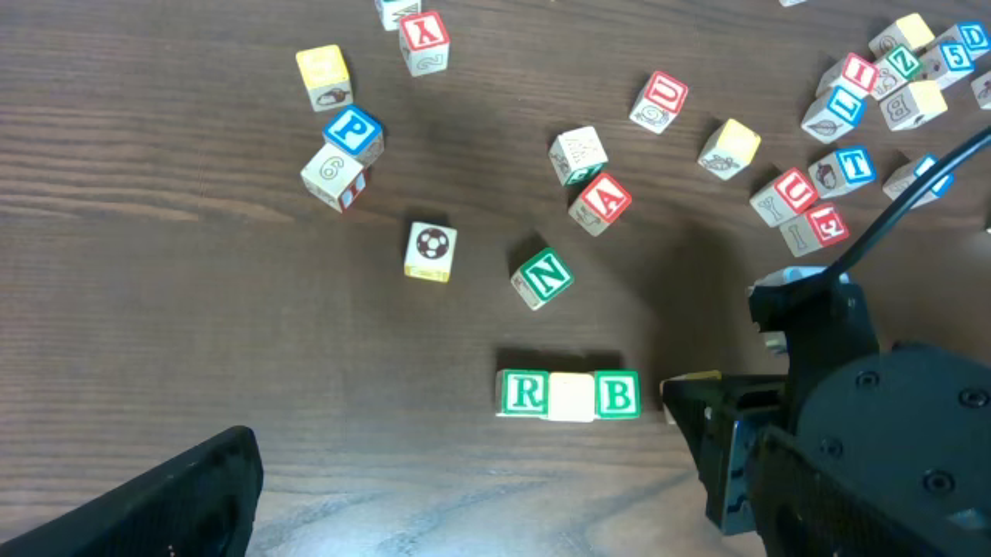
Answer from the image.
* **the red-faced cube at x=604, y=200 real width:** 3.8 cm
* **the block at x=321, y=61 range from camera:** 34.7 cm
